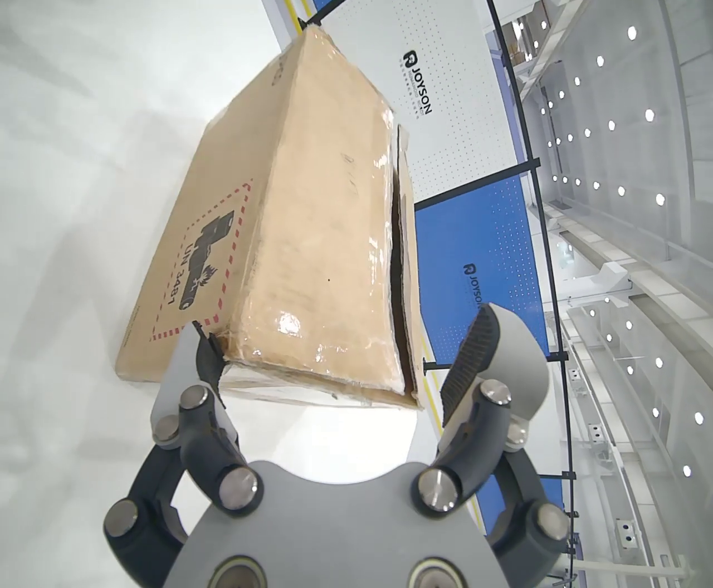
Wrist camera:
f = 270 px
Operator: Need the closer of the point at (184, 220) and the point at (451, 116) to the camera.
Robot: I'd say the point at (184, 220).
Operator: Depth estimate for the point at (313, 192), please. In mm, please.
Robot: The depth is 191 millimetres.
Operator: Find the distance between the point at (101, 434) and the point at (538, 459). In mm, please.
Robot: Approximately 3389 millimetres.
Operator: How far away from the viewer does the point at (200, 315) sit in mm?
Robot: That's 146 millimetres.
